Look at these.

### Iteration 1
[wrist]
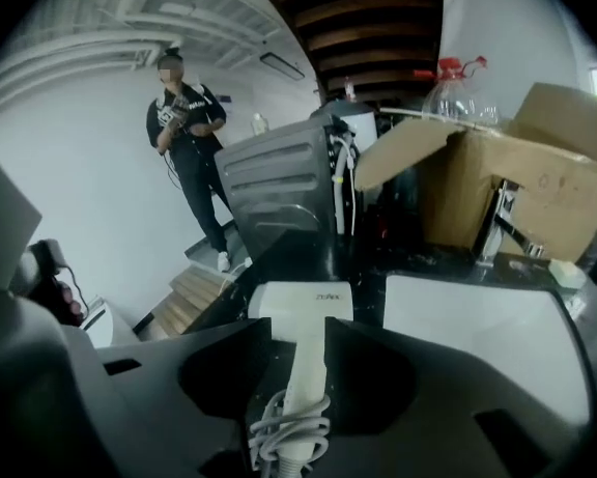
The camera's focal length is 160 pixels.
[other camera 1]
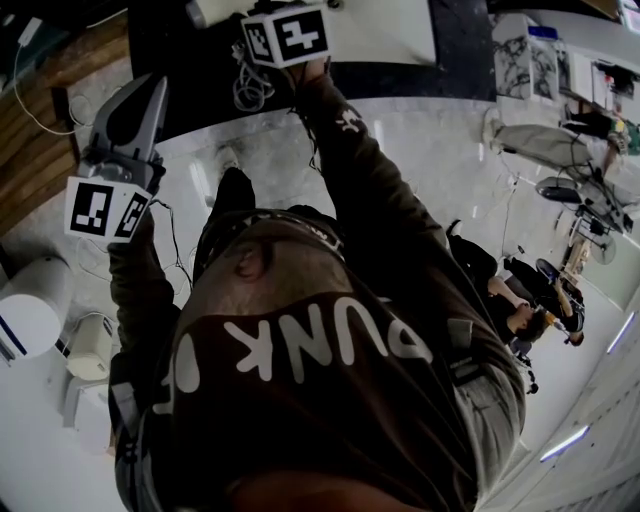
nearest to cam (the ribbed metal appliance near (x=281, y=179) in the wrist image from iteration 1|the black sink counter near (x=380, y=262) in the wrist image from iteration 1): The black sink counter.

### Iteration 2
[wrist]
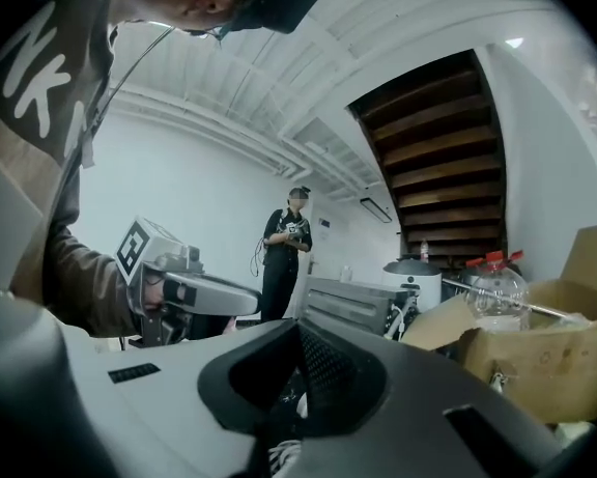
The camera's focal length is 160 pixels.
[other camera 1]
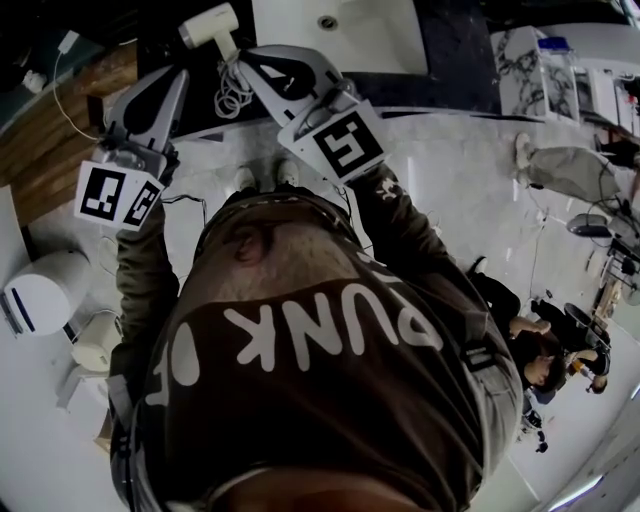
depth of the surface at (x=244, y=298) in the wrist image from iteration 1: 26.5 cm.
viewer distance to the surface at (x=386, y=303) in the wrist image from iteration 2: 54.7 cm.
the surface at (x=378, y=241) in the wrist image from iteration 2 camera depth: 415.8 cm.
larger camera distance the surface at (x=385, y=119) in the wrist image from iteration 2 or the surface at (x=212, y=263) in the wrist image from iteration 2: The surface at (x=212, y=263) in the wrist image from iteration 2.
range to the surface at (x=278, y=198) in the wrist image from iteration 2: 230.0 cm.
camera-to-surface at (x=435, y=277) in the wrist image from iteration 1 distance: 22.5 cm.
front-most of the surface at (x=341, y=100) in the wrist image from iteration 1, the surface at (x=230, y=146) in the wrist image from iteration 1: The surface at (x=230, y=146) in the wrist image from iteration 1.
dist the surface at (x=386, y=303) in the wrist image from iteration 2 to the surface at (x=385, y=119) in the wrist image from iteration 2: 167.9 cm.
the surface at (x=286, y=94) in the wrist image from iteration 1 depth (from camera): 270.6 cm.
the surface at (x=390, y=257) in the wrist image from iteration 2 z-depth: 450.6 cm.
